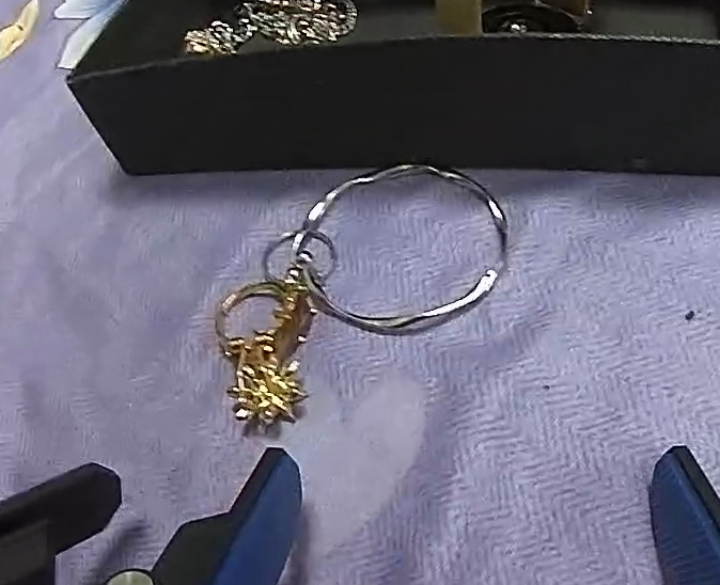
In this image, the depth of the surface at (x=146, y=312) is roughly 17 cm.
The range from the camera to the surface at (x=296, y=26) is 23 cm.
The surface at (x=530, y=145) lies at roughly 16 cm from the camera.
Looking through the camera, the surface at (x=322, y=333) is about 15 cm away.
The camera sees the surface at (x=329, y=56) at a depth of 15 cm.
